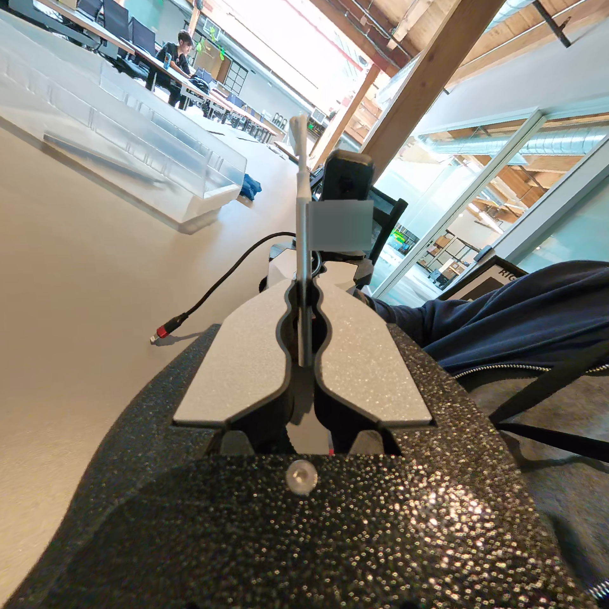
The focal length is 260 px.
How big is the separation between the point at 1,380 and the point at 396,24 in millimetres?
6880

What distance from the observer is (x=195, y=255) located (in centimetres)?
33.5

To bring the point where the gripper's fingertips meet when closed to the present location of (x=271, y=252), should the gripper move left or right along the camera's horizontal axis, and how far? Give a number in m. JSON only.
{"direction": "left", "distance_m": 0.027}

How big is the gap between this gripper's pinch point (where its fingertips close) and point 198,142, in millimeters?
505

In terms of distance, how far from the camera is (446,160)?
3.86m

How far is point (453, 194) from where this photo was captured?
3020 millimetres

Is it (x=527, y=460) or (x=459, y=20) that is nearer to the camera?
(x=527, y=460)

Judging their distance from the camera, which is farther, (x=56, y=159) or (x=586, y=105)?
(x=586, y=105)

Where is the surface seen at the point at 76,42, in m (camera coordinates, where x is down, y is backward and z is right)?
(-2.188, -2.135, -1.901)

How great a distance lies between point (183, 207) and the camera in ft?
1.19

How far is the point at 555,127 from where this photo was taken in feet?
9.56

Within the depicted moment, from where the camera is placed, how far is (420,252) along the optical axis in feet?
9.86

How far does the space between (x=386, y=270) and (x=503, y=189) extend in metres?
2.19

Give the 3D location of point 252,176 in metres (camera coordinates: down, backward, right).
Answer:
(-0.495, -0.989, -0.202)

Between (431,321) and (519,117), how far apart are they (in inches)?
139.65

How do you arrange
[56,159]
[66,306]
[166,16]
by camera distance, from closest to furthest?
[66,306], [56,159], [166,16]

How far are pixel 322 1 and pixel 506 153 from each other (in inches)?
177.87

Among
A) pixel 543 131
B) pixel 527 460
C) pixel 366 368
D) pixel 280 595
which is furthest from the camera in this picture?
pixel 543 131

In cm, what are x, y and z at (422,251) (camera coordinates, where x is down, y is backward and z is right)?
(-62.6, -299.4, 138.1)

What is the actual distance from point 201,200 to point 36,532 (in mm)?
350

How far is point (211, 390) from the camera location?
7.0 centimetres

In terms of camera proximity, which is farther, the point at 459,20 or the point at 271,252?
the point at 459,20

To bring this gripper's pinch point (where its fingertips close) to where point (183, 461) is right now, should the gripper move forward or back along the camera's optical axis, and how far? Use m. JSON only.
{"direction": "back", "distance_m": 0.088}

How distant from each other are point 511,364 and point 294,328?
0.24 meters

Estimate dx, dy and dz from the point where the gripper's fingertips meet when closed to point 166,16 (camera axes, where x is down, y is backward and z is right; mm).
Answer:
(-5338, -4605, -2554)

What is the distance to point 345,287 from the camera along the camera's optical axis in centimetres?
17.8

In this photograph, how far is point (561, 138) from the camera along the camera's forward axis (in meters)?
2.80
